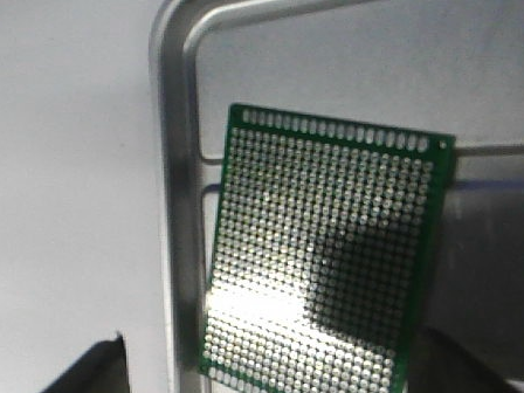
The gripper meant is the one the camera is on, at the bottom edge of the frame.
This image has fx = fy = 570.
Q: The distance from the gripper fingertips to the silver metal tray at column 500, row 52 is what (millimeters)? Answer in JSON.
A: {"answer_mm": 82}
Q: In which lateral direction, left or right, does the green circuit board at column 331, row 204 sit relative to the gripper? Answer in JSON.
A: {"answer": "right"}
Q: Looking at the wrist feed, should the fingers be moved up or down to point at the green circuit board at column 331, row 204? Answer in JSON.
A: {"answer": "up"}
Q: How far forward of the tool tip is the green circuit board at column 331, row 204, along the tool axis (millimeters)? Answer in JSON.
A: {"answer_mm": 38}
